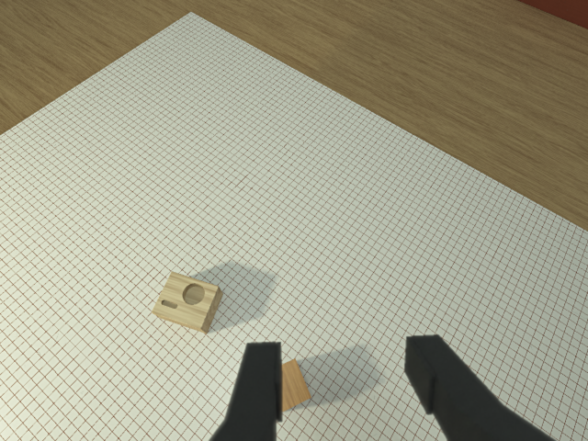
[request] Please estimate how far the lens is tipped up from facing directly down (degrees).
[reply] 27 degrees.
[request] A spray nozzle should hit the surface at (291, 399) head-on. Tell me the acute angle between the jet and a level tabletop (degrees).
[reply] 90 degrees.
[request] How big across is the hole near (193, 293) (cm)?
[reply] 3cm.
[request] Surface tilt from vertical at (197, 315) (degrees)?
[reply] 90 degrees.
